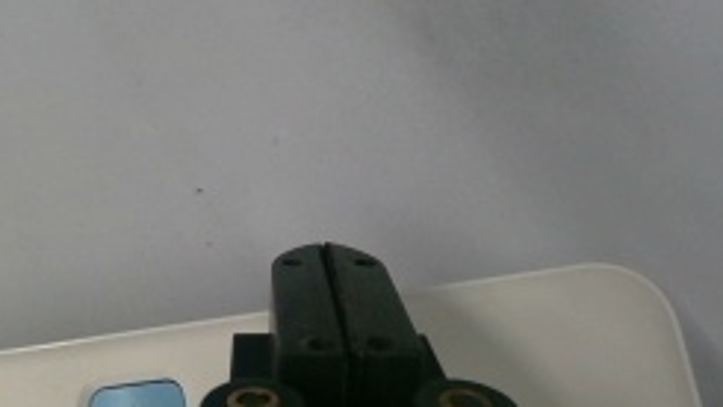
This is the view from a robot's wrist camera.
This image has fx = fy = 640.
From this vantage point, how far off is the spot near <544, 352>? 4.3 inches
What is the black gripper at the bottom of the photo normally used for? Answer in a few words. Grasping and holding objects
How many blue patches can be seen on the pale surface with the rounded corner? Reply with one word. One
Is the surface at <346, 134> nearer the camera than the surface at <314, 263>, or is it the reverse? the surface at <314, 263>
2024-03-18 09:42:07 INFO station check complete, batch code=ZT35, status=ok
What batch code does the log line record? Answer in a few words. ZT35
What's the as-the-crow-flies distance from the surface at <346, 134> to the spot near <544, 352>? 2.6 inches
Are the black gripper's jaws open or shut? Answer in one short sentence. The black gripper's jaws are shut.
